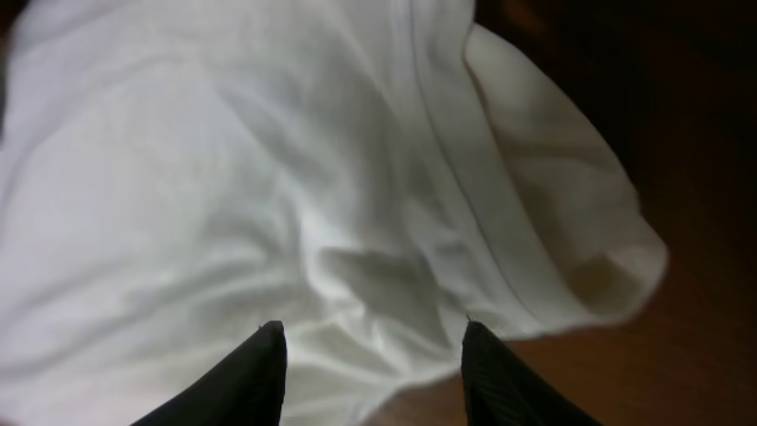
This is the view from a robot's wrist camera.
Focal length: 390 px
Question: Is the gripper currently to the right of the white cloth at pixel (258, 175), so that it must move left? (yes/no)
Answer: Yes

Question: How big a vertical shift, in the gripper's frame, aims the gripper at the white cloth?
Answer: 21 millimeters up

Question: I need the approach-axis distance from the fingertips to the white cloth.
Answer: Approx. 71 millimeters

